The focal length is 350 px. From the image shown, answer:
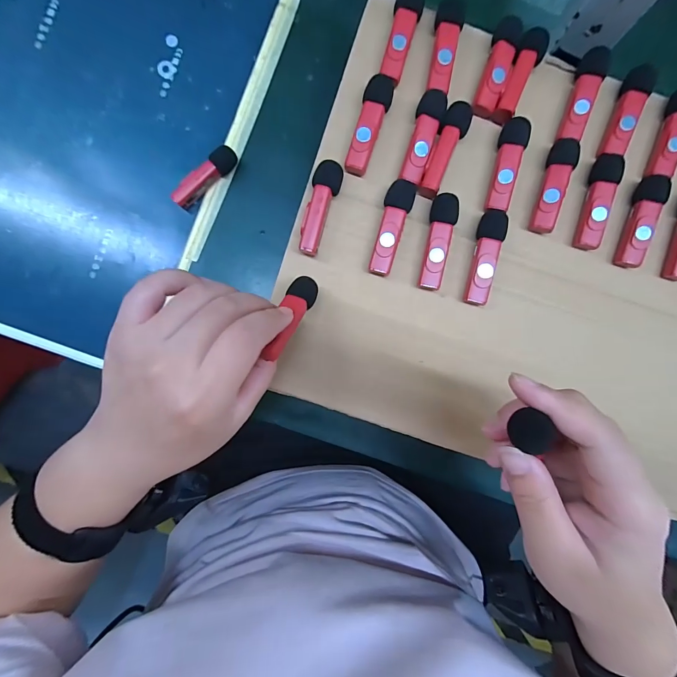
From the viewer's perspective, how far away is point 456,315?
258 millimetres

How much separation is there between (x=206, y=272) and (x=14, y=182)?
0.578ft

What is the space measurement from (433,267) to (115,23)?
348 mm

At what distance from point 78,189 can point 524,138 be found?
1.182 feet

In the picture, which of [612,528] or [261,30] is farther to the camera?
[261,30]

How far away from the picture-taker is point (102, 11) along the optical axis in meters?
0.304

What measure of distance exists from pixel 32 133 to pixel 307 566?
0.417 meters

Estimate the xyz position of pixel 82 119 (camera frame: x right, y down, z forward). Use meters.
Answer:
(-0.220, -0.189, 0.304)

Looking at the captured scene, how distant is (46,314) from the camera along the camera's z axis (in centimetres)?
30.8

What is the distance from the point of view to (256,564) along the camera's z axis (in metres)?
0.270

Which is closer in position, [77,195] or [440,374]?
[440,374]

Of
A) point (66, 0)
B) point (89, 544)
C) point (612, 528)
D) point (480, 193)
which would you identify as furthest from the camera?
point (66, 0)

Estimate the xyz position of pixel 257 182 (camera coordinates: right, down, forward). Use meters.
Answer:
(-0.073, -0.141, 0.317)

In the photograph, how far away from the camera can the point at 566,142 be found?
245mm

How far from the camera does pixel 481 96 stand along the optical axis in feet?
0.802

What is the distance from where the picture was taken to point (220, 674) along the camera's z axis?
0.564 feet

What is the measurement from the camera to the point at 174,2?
12.11 inches

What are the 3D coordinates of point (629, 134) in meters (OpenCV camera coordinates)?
(0.205, -0.144, 0.247)

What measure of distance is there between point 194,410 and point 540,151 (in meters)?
0.287

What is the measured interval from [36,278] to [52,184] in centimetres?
8.2

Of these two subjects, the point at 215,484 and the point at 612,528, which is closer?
the point at 612,528

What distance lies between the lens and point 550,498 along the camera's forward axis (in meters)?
0.168

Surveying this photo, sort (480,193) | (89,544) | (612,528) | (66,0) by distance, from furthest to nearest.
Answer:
(66,0)
(480,193)
(89,544)
(612,528)
